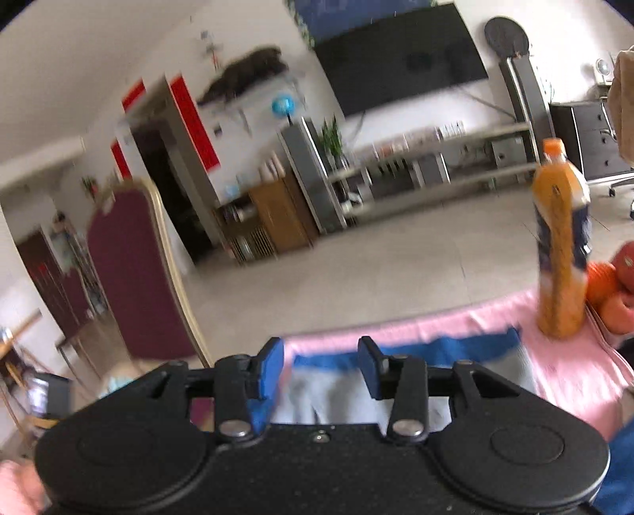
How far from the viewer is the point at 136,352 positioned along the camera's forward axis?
26.22 inches

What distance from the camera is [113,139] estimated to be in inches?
102.75

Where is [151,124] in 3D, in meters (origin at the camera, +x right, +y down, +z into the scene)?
(-1.981, -1.734, 2.673)

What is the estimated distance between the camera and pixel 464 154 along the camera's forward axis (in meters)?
1.913

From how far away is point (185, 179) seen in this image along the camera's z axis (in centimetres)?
302.3

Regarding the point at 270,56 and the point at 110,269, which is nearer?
the point at 110,269

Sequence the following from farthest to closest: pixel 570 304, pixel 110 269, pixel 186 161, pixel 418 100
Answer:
pixel 186 161 > pixel 418 100 > pixel 110 269 > pixel 570 304

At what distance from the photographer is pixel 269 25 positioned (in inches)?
69.23

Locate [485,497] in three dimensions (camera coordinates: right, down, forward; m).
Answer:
(0.028, 0.038, 0.033)

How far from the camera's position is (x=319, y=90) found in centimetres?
198.9

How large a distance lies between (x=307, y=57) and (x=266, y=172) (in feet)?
3.347

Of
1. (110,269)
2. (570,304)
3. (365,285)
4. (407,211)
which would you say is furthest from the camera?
(407,211)

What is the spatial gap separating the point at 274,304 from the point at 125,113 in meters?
2.902

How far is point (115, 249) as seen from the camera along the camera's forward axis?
57.9 centimetres

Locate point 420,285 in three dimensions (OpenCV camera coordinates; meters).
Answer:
(0.457, 0.055, 1.323)

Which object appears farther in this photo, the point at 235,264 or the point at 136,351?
the point at 235,264

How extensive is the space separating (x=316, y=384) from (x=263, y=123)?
7.659ft

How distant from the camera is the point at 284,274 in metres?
2.103

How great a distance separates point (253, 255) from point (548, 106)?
2.713 meters

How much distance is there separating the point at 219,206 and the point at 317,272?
45.55 inches

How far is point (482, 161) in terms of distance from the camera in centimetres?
188.6

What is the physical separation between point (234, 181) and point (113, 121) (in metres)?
1.930

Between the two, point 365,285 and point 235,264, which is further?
point 235,264
